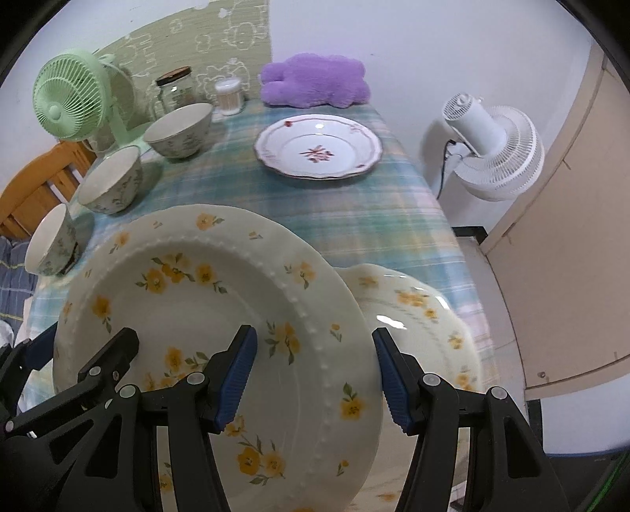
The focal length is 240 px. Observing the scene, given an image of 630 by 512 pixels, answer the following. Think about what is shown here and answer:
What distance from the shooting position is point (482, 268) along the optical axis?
1.066 m

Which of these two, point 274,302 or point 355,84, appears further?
point 355,84

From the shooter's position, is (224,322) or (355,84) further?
(355,84)

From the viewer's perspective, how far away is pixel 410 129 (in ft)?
1.902

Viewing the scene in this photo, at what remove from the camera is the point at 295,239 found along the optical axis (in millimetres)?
117

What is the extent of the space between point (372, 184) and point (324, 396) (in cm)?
27.8

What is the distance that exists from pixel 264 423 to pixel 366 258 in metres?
0.186

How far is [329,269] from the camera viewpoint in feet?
0.367

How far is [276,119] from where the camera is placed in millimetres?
396

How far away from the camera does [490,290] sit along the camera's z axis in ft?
3.294

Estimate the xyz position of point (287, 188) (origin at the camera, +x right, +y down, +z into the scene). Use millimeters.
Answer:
(-33, -104, 298)

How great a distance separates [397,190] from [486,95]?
59.4cm

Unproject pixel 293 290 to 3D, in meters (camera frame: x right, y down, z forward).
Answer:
(-0.009, 0.009, 0.109)

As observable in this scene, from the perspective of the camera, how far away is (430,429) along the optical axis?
0.170 ft

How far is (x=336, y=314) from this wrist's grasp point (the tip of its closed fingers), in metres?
0.031

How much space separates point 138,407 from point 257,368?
0.242 feet

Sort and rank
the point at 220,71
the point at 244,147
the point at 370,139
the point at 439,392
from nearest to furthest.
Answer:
the point at 439,392 → the point at 370,139 → the point at 244,147 → the point at 220,71

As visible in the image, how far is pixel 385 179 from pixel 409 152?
467mm

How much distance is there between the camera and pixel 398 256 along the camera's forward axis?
0.250 meters

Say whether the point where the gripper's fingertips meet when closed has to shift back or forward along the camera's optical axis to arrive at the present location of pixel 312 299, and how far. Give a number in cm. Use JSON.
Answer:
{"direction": "back", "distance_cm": 2.2}

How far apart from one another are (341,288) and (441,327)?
135 mm

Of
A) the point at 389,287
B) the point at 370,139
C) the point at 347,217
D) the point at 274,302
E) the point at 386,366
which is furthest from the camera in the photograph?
the point at 370,139

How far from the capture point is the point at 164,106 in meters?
0.318

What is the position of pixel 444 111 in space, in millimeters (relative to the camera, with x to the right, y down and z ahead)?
(305, -366, 412)

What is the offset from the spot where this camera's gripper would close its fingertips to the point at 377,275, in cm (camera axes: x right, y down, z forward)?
(5.4, -3.1, 7.3)

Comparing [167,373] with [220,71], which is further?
[220,71]

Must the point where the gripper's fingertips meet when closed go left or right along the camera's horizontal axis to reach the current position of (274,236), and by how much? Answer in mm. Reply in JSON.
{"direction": "left", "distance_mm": 20}
